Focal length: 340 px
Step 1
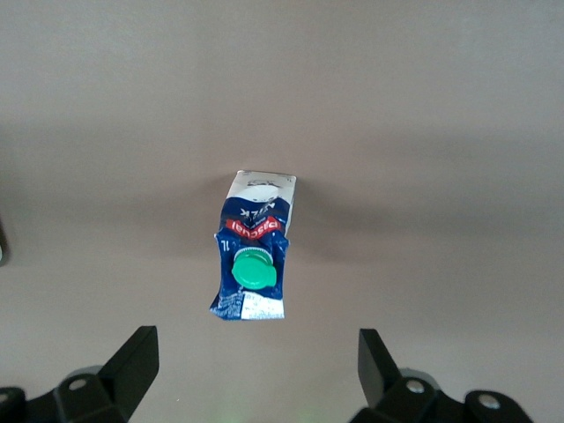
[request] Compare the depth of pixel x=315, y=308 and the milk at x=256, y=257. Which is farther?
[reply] pixel x=315, y=308
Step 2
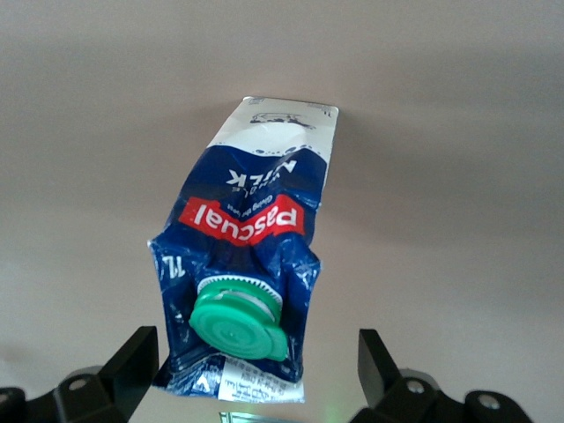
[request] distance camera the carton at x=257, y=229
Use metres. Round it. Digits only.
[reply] 0.14
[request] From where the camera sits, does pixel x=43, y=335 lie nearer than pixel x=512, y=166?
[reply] no
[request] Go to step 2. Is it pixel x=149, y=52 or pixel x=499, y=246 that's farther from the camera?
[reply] pixel x=499, y=246
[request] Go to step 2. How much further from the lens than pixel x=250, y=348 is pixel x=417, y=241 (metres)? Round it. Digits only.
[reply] 0.20
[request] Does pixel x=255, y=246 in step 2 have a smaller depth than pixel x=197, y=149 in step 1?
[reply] yes
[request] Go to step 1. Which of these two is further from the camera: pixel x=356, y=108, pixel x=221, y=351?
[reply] pixel x=221, y=351
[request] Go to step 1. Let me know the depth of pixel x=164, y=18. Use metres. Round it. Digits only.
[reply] 0.37
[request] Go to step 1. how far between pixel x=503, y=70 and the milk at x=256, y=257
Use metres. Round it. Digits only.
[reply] 0.35
